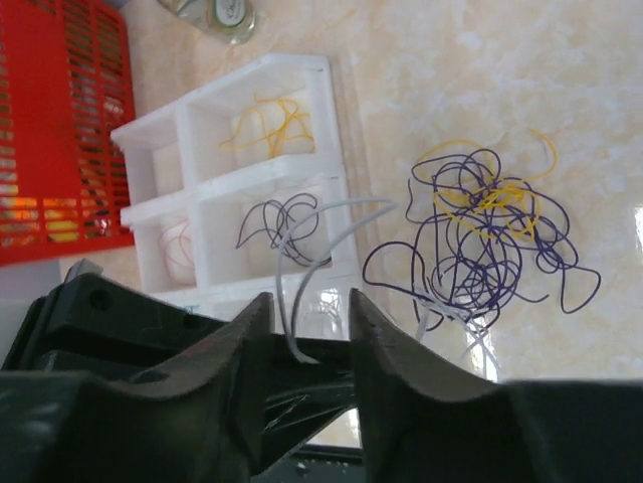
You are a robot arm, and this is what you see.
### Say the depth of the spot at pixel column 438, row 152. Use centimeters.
40.4

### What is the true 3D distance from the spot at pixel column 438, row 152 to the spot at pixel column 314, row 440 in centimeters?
37.4

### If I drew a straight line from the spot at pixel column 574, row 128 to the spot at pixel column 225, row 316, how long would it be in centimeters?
41.0

